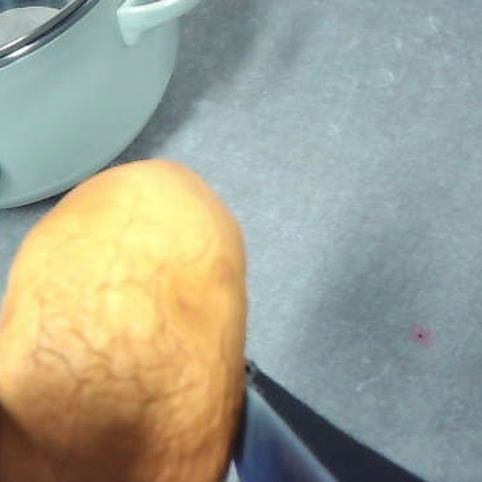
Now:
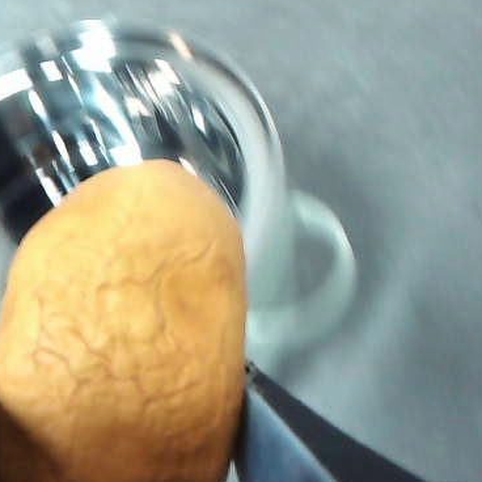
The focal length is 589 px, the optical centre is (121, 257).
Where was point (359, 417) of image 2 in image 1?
[234, 148]
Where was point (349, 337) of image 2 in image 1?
[224, 87]
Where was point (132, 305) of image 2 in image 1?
moved
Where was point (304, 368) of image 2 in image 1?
[187, 117]
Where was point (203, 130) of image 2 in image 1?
out of view
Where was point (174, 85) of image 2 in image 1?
out of view
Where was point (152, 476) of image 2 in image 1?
moved
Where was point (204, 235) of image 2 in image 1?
moved
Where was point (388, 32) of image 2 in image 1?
out of view
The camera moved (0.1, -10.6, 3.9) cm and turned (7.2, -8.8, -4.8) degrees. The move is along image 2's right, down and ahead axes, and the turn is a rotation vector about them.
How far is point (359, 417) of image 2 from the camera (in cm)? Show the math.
In image 1: (234, 148)
Lens distortion: small
Without the rotation = (234, 148) rotated by (-7.2, 8.8, 4.8) degrees = (335, 234)
Shift in y = 234 - 417 = -183 px
Pixels from centre = 234 - 257 = -23 px
Depth = (focal length × move down - pixels from centre × move ahead) / shift = (589 × (-10.6) - (-23) × 3.9) / (-183) = (-6243.4 - (-89.7)) / (-183) = -6153.7 / (-183) = 33.6 cm
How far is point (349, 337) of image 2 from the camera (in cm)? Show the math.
In image 1: (224, 87)
Lens distortion: small
Without the rotation = (224, 87) rotated by (-7.2, 8.8, 4.8) degrees = (328, 173)
Shift in y = 173 - 337 = -164 px
Pixels from centre = 173 - 257 = -84 px
Depth = (focal length × move down - pixels from centre × move ahead) / shift = (589 × (-10.6) - (-84) × 3.9) / (-164) = (-6243.4 - (-327.6)) / (-164) = -5915.8 / (-164) = 36.1 cm
